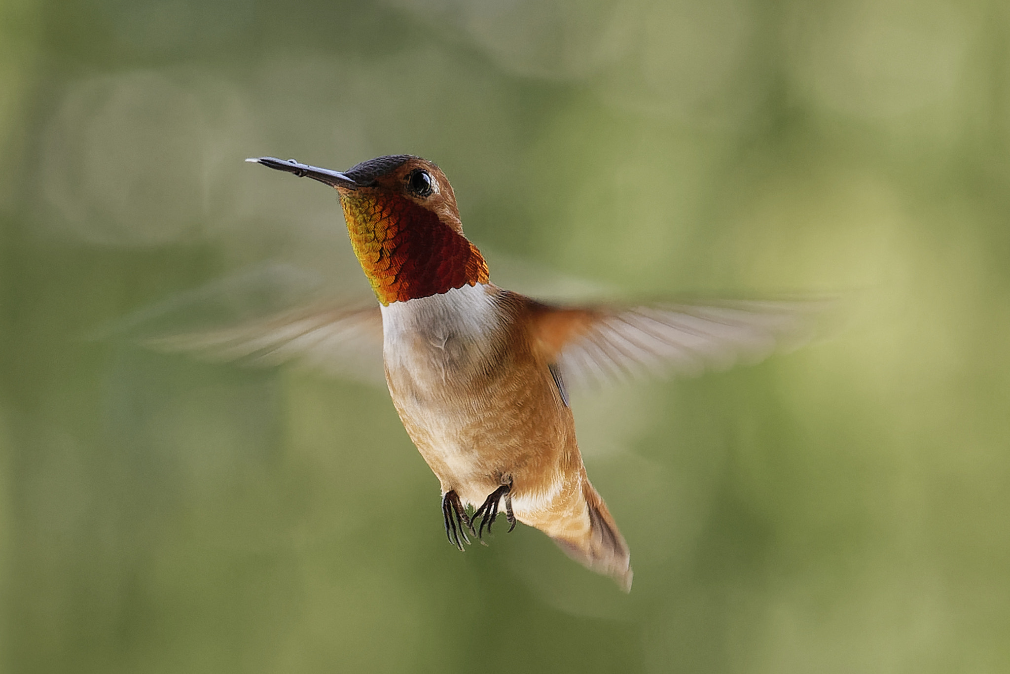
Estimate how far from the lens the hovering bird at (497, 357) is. Roughly 0.195 m from the viewpoint.
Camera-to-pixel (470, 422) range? I'd say 0.195 m.
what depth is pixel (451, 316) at Somewhere near 0.190 m.
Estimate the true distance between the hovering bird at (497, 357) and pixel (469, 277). Approximately 0.012 m.
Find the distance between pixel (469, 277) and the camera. Its depth is about 0.192 m.
